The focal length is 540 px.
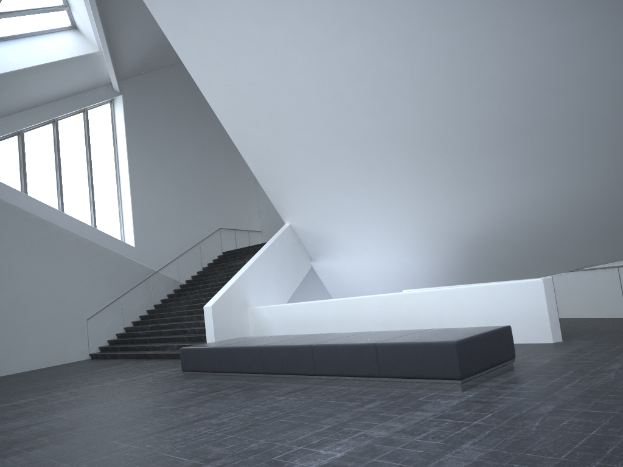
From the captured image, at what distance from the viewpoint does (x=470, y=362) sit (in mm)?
6286

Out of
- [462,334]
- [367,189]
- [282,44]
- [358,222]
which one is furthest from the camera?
[358,222]

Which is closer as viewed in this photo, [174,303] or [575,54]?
[575,54]

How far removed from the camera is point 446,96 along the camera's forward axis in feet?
33.5

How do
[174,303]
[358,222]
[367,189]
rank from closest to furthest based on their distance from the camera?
[367,189] → [358,222] → [174,303]

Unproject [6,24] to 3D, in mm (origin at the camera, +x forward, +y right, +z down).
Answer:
(14731, -8330, -5706)

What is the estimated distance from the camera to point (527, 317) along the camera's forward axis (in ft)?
30.6

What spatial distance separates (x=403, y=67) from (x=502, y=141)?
239cm

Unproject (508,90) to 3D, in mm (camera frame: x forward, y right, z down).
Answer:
(9378, 3431, -2480)

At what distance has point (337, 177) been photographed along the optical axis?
14507 mm

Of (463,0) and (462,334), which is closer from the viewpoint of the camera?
(462,334)

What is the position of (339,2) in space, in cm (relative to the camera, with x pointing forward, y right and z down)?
(969, 50, -414)

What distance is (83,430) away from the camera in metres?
6.44

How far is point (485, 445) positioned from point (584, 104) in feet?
22.3

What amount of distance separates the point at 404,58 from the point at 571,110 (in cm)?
304

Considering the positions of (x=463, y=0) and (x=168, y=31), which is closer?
(x=463, y=0)

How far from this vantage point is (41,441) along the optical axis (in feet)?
20.0

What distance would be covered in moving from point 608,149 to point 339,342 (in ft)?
19.2

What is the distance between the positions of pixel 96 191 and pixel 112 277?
10.7 feet

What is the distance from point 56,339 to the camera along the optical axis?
54.3ft

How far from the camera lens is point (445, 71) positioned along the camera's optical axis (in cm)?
974

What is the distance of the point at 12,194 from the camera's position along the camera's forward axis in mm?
16026

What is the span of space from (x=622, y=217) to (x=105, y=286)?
1550 cm
